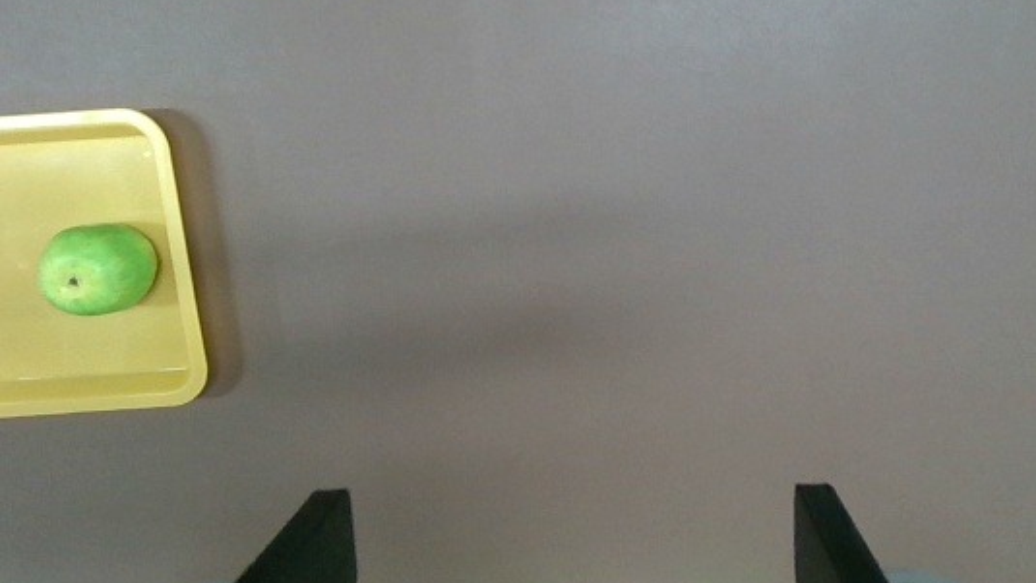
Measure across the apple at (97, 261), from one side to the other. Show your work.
Actual span ≈ 7.4 cm
Edge pixels: (97, 225), (97, 314)
Apparent span = 314 - 225 = 89 px
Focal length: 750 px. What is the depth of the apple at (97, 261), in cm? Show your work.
Depth = focal length * actual span / apparent span = 750 * 7.4 / 89 = 62.4 cm
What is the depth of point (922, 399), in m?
0.69
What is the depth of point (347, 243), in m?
0.67
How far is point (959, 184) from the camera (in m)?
0.65
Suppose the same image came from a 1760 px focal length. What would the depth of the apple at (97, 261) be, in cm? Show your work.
Depth = focal length * actual span / apparent span = 1760 * 7.4 / 89 = 146.3 cm
